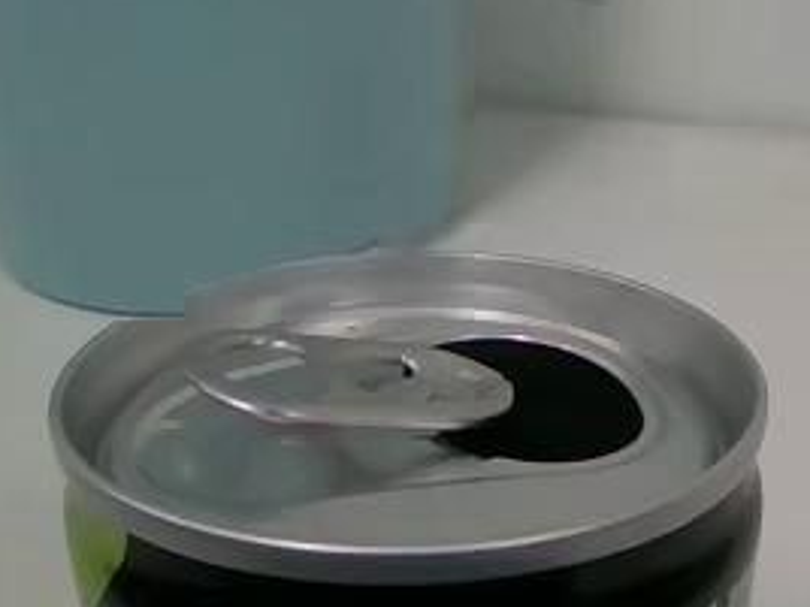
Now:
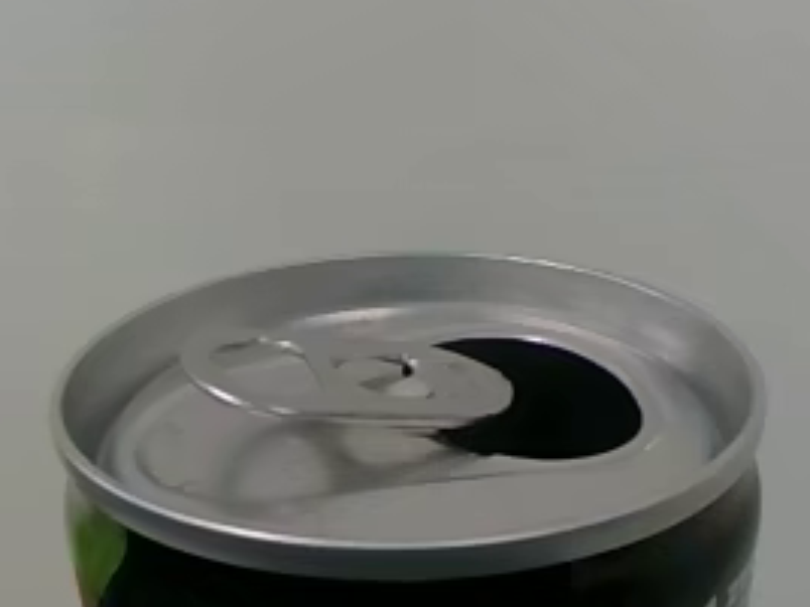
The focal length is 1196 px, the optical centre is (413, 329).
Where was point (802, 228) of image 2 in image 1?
out of view
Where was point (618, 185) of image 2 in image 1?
out of view
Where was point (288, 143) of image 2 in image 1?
out of view
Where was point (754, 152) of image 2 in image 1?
out of view
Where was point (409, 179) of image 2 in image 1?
out of view
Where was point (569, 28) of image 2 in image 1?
out of view
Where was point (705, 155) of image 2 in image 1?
out of view
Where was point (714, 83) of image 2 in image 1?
out of view
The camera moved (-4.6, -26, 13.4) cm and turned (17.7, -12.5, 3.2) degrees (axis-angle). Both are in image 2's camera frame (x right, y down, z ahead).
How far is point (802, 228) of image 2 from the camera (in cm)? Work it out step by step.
Same point in image 1: out of view, so can't triangulate
Estimated depth ≈ 23.9 cm
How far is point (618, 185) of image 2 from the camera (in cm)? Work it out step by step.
Same point in image 1: out of view, so can't triangulate
Estimated depth ≈ 25.4 cm
